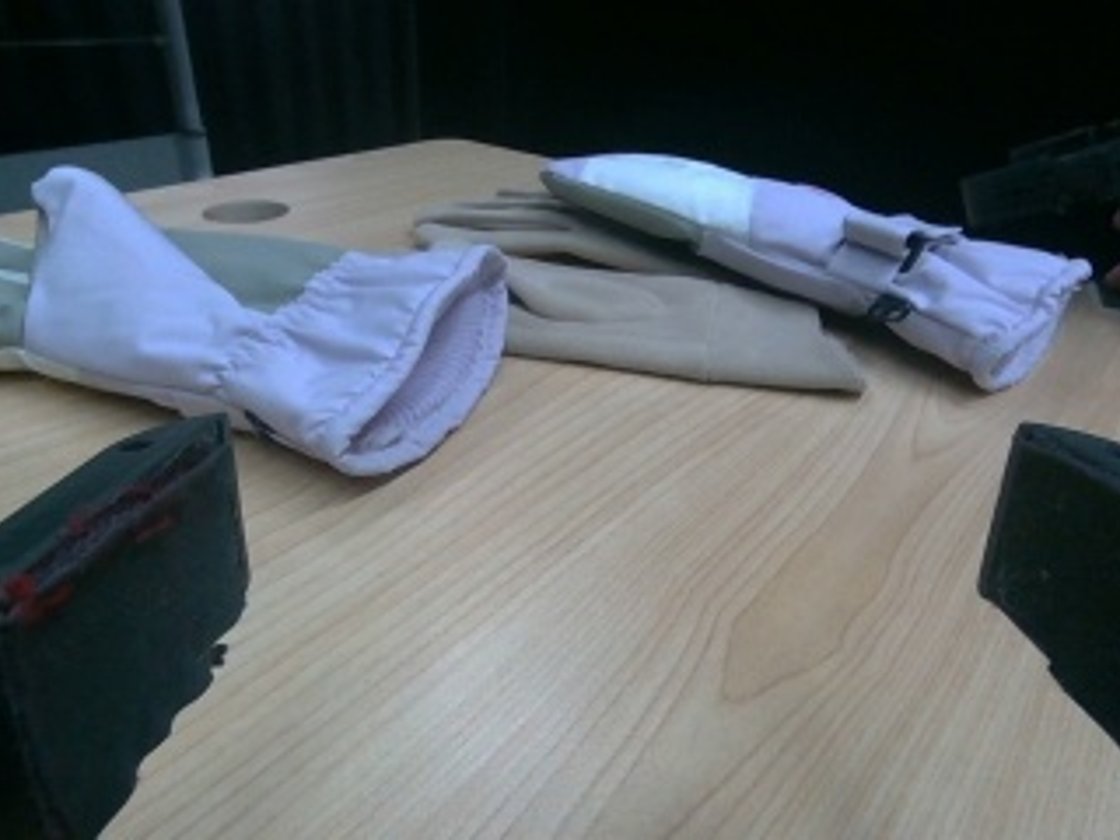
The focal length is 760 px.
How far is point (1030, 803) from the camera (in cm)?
14.4
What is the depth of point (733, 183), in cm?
35.1
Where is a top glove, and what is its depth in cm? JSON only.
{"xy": [967, 295], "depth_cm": 28.9}
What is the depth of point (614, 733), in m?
0.154
